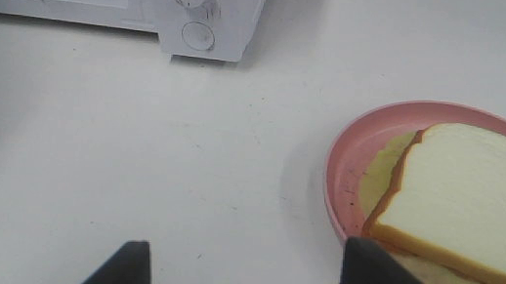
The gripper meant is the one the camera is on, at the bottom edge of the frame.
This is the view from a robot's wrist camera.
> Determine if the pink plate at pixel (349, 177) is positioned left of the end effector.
No.
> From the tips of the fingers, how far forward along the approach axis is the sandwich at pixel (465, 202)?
For the fingertips to be even with the sandwich at pixel (465, 202), the arm must advance 8.9 inches.
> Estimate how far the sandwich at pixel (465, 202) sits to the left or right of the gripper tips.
The left/right displacement of the sandwich at pixel (465, 202) relative to the tool tip is 6.7 inches to the right.
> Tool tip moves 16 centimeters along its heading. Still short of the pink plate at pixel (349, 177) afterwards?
Yes.
